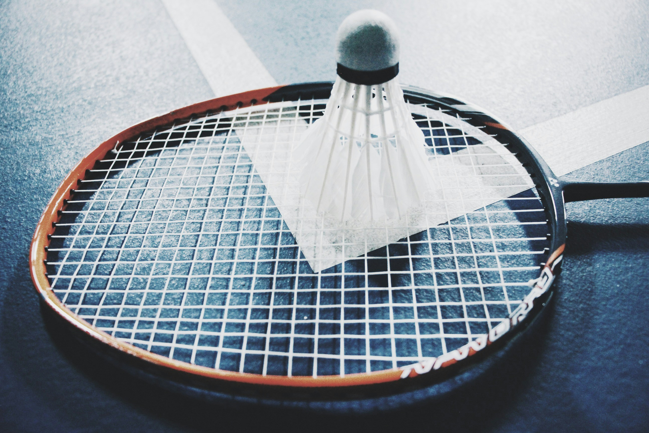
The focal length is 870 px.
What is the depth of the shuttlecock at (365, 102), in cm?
47.3
